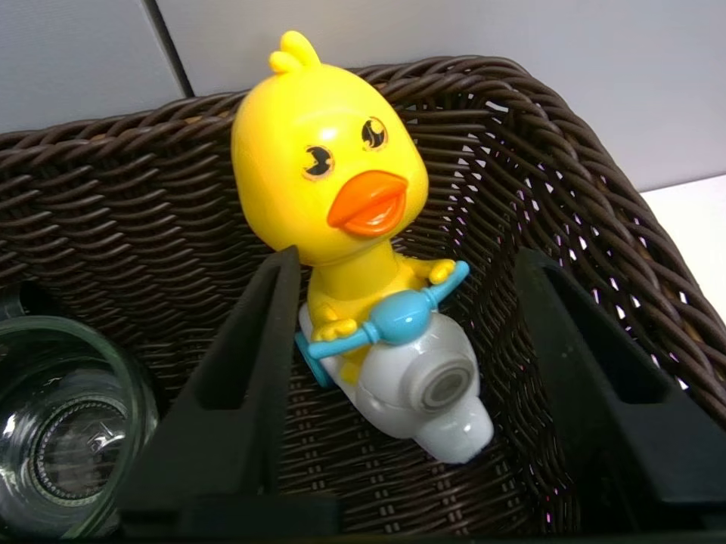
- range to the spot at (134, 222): 19.3 centimetres
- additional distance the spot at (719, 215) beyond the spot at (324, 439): 5.2 centimetres
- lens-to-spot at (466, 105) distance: 18.0 centimetres
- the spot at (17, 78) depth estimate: 15.9 centimetres
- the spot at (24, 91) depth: 16.3 centimetres
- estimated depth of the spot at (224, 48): 16.6 centimetres
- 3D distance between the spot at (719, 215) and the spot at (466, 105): 18.2 centimetres
